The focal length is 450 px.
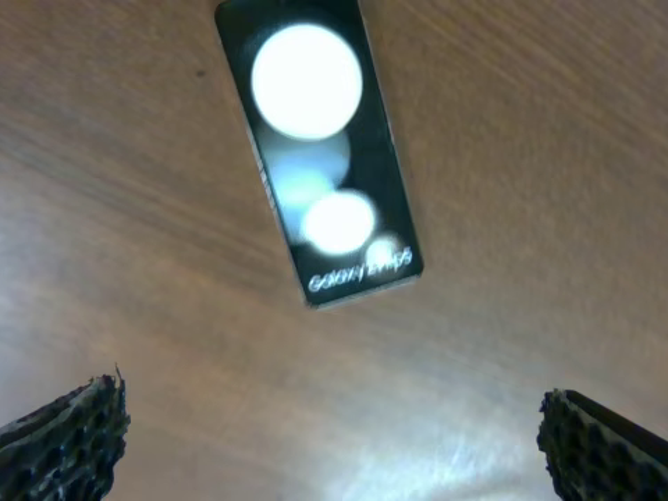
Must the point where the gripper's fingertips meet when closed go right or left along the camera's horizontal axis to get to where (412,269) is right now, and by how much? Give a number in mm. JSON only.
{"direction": "right", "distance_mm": 44}

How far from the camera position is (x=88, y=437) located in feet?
0.27

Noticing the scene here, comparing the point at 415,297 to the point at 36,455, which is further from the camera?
the point at 415,297

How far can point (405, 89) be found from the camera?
0.24m

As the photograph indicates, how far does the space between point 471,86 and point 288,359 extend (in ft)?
0.61

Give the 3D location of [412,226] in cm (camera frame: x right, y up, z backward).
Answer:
(4.4, 1.4, -25.3)

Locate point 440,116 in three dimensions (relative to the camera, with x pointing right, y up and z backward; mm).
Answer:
(59, 74, -247)

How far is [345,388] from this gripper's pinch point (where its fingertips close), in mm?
189

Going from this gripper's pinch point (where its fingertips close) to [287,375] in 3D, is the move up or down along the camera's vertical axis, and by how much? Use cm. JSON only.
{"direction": "down", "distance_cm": 4.1}

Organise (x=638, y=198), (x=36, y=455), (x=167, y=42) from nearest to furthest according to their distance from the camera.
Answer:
(x=36, y=455) → (x=167, y=42) → (x=638, y=198)

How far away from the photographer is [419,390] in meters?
0.28

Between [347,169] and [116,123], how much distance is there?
12.3 cm

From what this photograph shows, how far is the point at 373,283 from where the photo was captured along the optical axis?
0.26 m

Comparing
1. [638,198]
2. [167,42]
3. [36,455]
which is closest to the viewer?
[36,455]

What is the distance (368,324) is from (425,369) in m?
0.05

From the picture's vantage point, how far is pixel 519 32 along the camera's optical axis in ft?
0.79

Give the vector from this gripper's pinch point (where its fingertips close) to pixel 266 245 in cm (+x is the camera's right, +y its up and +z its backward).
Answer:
(-3.9, 3.7, -16.1)

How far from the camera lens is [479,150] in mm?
252

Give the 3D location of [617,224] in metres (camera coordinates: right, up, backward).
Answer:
(0.171, 0.016, -0.267)

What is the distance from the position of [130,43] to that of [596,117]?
256 millimetres

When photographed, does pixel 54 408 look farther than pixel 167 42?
No

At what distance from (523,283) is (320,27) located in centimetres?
18.5

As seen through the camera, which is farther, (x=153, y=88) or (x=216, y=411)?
(x=216, y=411)

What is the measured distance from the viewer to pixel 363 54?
0.23 metres

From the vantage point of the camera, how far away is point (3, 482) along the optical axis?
0.207 feet

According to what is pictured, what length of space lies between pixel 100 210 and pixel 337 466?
20.9cm

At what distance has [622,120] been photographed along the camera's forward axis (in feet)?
0.83
